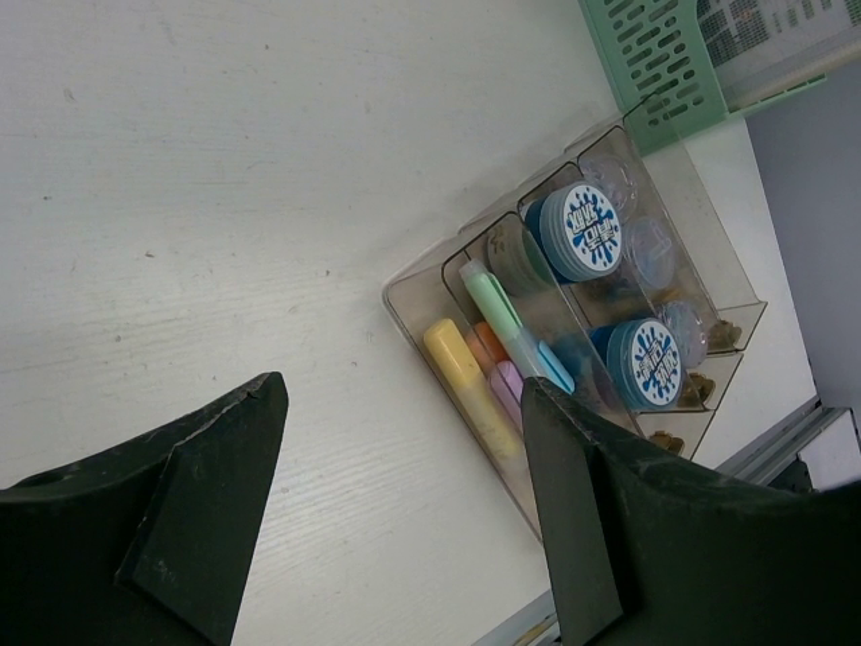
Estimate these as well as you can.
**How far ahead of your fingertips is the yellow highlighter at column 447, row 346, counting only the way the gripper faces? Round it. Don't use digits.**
Five inches.

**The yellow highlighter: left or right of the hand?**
Right.

